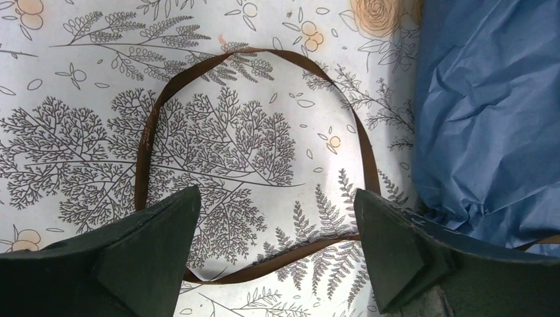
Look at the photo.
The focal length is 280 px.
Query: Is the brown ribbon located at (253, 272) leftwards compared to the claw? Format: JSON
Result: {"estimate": true}
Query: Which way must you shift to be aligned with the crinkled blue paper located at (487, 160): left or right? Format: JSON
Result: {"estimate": "right"}
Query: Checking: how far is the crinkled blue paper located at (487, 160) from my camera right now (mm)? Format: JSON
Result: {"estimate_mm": 161}
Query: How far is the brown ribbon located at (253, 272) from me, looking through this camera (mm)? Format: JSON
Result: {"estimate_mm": 181}
